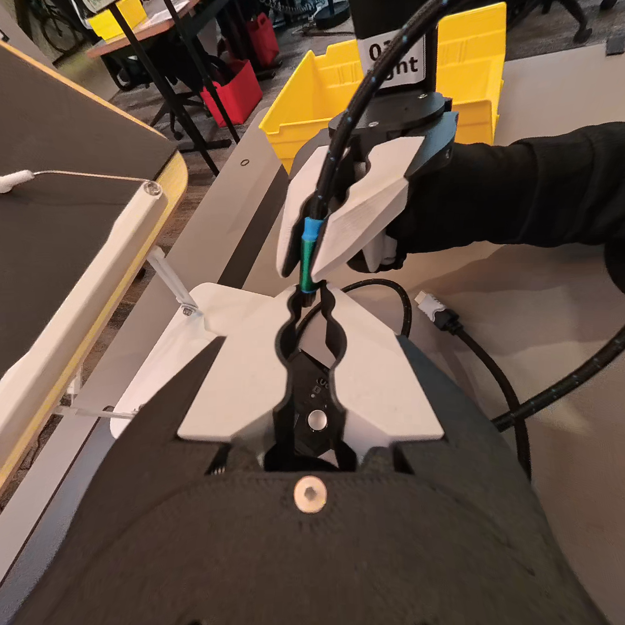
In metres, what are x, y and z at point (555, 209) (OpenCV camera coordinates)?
(0.193, -0.082, 0.209)

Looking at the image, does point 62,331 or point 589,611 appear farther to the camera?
point 62,331

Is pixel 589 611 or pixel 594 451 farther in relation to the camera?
pixel 594 451

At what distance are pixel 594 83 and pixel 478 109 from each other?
0.265m

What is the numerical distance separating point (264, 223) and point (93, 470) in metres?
0.397

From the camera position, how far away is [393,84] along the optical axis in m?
0.173

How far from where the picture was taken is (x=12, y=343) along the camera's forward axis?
0.159m

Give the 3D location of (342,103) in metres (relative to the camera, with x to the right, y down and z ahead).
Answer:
(0.056, -0.385, 0.482)

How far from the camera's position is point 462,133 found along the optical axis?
298 mm

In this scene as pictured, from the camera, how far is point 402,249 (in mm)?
218

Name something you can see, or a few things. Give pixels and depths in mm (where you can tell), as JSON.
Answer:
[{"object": "black switch", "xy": [312, 399], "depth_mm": 202}, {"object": "braided HDMI cable", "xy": [365, 88]}]

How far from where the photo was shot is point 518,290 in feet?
0.869

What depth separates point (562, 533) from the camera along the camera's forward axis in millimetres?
182

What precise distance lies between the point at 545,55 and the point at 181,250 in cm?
67.7

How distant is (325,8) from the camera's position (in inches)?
107.44

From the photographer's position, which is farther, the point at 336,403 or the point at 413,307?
the point at 413,307

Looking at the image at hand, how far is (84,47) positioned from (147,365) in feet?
26.228

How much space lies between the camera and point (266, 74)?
2510 mm
